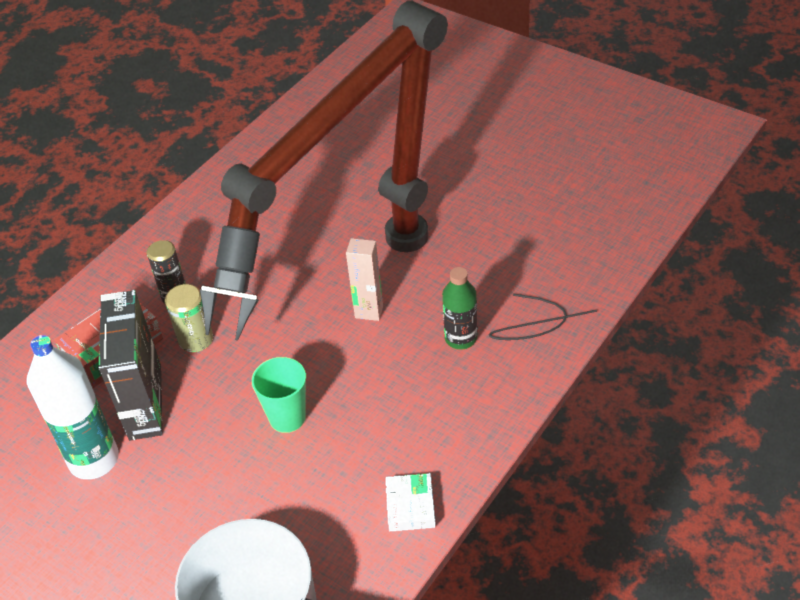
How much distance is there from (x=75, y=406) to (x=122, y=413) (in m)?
0.136

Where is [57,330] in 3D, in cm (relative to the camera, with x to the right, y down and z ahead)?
(-65.2, 5.8, 219.9)

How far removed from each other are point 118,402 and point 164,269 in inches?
12.23

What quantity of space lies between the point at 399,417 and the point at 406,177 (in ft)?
1.505

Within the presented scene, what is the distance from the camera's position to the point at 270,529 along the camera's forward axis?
1768 mm

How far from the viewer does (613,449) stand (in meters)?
2.948

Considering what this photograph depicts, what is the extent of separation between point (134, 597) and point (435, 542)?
0.481m

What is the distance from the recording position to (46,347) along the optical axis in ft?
5.771

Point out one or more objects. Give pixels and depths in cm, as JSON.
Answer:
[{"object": "box", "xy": [130, 365], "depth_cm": 187.0}]

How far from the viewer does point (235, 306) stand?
221.2cm

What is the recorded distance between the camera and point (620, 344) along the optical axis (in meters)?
3.175

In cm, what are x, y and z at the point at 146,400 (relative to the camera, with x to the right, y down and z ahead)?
(-42.6, 16.9, 194.1)

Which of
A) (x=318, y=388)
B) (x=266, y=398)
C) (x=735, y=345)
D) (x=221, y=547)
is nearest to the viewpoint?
(x=221, y=547)

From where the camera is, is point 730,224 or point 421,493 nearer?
point 421,493

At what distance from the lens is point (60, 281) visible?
136.68 inches

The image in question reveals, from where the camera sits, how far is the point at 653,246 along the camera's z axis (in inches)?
88.51

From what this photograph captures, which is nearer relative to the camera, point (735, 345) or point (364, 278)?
point (364, 278)

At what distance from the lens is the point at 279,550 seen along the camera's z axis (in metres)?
1.808
